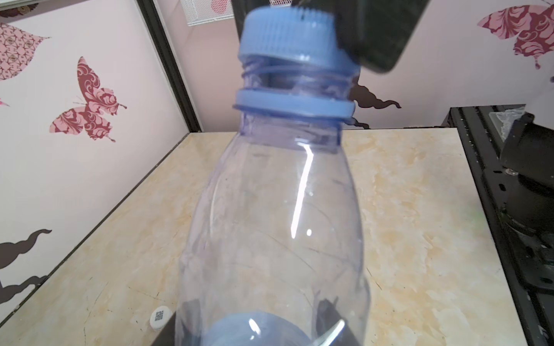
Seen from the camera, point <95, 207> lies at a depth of 57.6 cm.
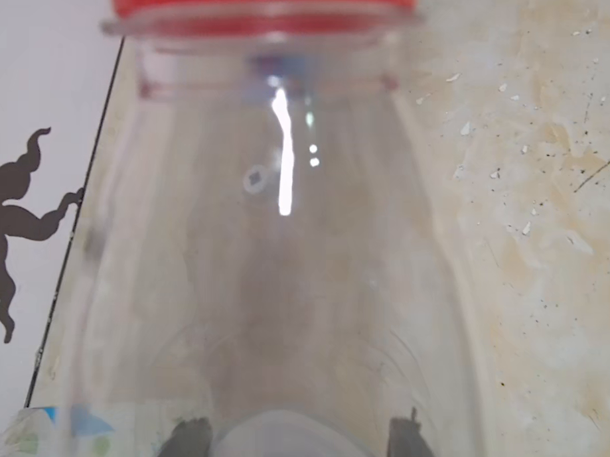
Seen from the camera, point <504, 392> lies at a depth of 27.3 cm.
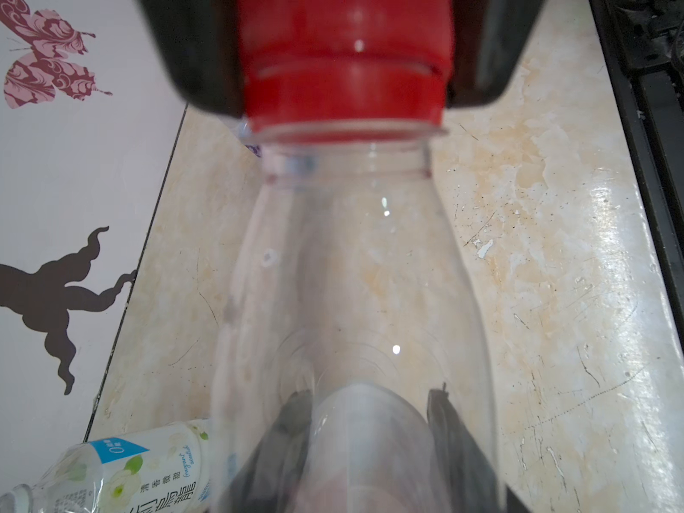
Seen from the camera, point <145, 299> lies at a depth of 50.5 cm.
